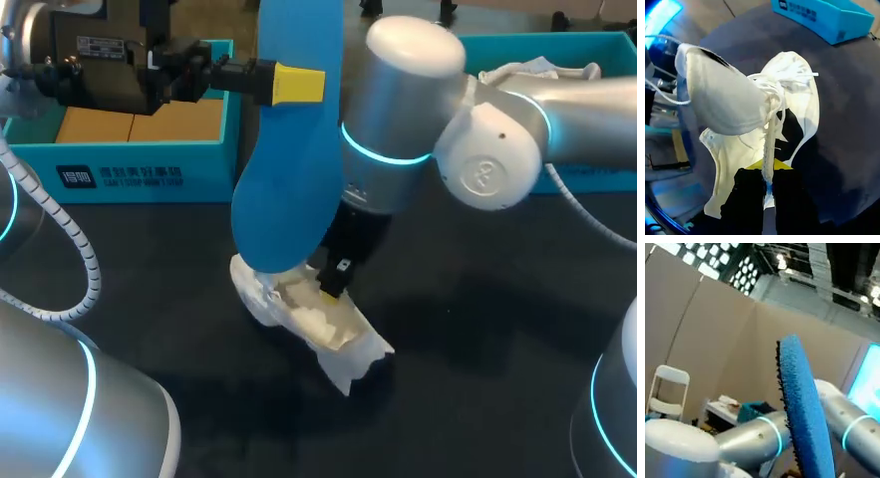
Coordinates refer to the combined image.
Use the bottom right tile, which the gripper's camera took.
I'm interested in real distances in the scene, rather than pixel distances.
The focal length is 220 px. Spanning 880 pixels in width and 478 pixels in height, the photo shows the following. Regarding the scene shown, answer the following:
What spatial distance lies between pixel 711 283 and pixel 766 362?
3.959ft

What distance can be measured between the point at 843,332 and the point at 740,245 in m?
6.461

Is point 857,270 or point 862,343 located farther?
point 857,270

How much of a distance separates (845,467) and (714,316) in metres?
2.292

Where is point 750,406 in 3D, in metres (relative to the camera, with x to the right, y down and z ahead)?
(-0.117, 0.396, 1.925)

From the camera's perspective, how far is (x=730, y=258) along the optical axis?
709.7cm

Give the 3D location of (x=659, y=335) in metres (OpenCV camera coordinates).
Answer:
(-1.189, -0.324, 2.310)

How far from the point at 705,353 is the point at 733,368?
426 mm

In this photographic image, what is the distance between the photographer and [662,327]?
2.309 m

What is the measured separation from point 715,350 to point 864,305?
5658mm

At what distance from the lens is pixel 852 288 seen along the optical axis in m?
6.707

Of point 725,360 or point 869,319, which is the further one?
point 869,319

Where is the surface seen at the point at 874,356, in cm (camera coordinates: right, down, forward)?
(99.7, -6.2, 182.0)

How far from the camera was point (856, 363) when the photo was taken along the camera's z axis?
6.947 feet

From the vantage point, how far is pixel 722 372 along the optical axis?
9.840 feet

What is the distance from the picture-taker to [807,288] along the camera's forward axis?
24.995 ft

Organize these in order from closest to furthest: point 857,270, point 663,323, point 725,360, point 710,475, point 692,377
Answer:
point 710,475
point 663,323
point 692,377
point 725,360
point 857,270

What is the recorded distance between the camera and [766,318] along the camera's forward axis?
110.90 inches

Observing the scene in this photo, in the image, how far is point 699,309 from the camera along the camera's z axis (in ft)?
8.377

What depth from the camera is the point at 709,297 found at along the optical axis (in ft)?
8.483

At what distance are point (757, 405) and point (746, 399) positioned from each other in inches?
30.90

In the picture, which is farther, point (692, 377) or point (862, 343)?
point (692, 377)

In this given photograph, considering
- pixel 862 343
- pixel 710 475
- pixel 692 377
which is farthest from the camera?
pixel 692 377
